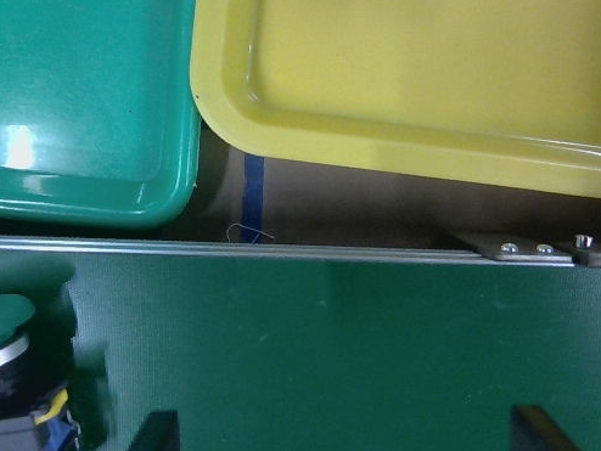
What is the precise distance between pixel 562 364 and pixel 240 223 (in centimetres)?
16.1

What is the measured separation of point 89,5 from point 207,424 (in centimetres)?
20.2

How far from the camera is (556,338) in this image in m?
0.23

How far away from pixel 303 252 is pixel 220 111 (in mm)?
76

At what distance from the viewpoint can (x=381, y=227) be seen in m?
0.29

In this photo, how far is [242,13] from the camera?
26.0cm

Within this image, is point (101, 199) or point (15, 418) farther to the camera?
point (101, 199)

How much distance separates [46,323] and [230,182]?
0.11m

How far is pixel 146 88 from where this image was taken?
27.8 cm

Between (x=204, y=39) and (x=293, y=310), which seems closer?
(x=293, y=310)

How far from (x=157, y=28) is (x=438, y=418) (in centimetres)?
21.9

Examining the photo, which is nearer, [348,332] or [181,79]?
[348,332]

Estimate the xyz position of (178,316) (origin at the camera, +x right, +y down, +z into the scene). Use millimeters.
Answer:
(-48, 36, 223)

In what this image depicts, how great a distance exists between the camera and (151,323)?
0.22m

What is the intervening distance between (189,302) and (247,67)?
11.9 centimetres

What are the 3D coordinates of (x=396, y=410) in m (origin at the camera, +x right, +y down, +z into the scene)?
(0.039, 0.075, 0.231)

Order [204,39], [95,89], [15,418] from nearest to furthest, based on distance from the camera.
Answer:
[15,418] < [204,39] < [95,89]

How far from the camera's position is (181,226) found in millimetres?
290

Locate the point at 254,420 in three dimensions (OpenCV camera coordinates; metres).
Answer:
(-0.019, 0.079, 0.230)

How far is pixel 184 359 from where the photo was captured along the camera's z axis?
22.6 centimetres

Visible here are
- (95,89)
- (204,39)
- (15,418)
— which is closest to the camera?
(15,418)

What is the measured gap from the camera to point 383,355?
228 millimetres

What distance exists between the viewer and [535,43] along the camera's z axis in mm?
279
